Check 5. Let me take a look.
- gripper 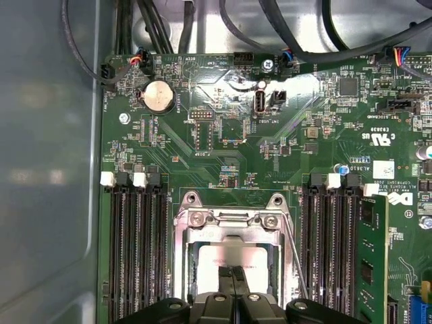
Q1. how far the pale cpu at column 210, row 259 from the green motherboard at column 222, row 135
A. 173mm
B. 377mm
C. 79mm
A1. C

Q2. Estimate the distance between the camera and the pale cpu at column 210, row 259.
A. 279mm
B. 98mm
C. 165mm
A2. C

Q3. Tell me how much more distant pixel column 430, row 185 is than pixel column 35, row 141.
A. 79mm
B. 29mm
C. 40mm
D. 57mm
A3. C

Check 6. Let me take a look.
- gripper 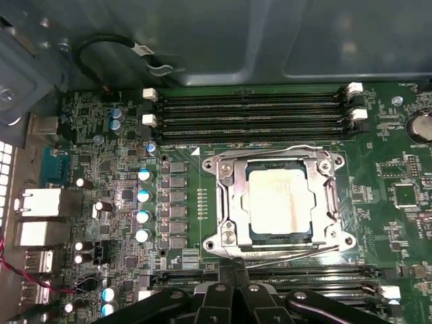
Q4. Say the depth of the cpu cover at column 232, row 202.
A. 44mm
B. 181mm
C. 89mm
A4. B

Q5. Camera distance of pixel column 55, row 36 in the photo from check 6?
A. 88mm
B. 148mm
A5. B

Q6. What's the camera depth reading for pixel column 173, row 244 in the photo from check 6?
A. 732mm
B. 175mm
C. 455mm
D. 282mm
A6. B

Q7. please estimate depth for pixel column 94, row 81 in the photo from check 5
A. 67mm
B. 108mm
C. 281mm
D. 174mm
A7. D

